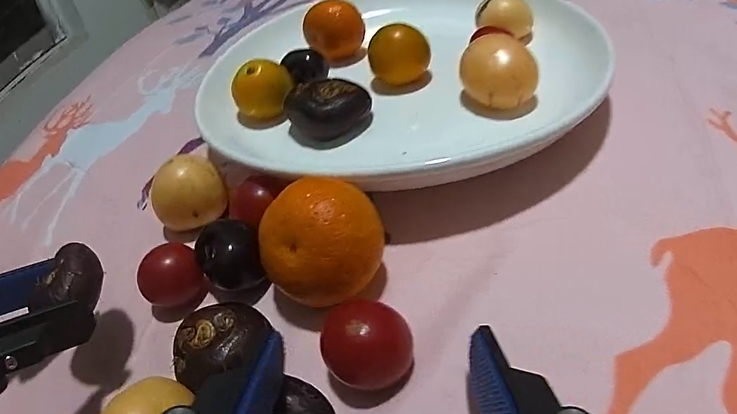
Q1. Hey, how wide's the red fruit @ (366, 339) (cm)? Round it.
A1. Approximately 3 centimetres

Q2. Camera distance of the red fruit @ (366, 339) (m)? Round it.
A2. Approximately 0.12 metres

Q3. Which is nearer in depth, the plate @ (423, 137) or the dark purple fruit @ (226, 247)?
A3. The dark purple fruit

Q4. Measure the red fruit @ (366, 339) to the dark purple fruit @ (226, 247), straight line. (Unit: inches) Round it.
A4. Approximately 3 inches

